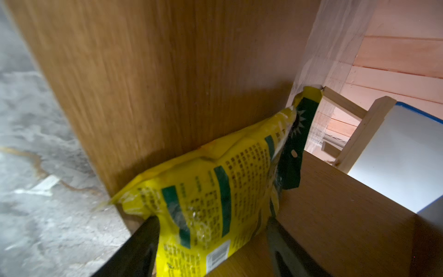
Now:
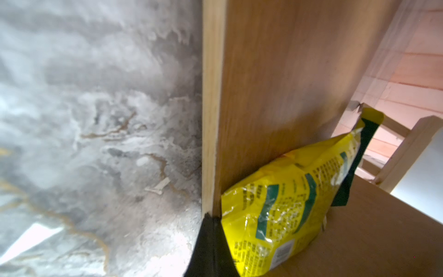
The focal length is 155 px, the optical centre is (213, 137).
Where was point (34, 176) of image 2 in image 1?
out of view
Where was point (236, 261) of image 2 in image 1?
moved
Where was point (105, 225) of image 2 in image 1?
out of view
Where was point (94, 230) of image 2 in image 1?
out of view
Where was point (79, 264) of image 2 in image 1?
out of view
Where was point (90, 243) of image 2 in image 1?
out of view
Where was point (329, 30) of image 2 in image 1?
out of view
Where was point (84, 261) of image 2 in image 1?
out of view
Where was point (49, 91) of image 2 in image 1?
out of view
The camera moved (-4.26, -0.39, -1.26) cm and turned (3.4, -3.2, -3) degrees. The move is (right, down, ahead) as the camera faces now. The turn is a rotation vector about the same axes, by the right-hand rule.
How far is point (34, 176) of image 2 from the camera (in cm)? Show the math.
In image 1: out of view, so can't triangulate
Depth by eye ≈ 5.1 cm
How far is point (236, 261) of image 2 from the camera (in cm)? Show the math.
In image 1: it moved, so can't triangulate
Depth by eye ≈ 6.3 cm
